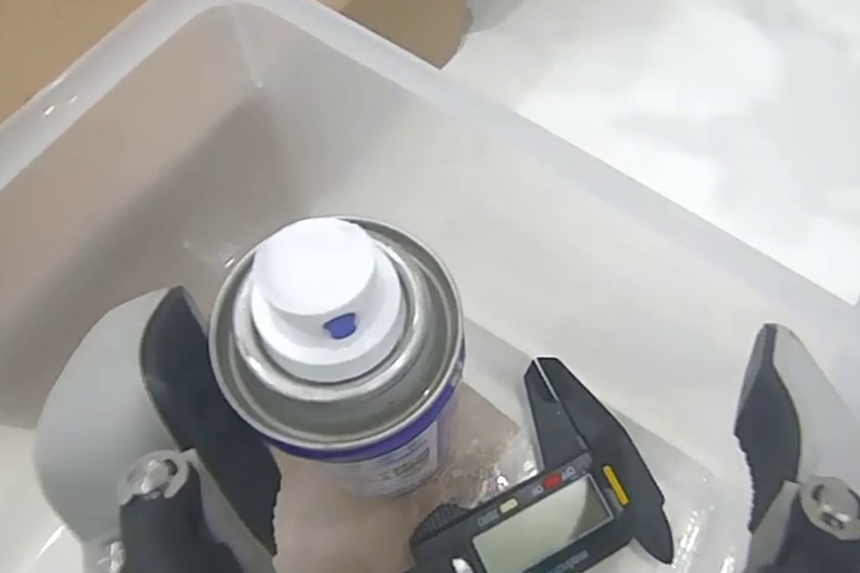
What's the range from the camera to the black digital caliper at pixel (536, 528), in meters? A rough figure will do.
Approximately 0.16m.
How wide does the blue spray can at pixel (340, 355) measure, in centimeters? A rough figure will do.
5cm
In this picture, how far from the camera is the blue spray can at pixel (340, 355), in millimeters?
I'd estimate 94mm.
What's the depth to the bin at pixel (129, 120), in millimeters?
Depth: 124mm.
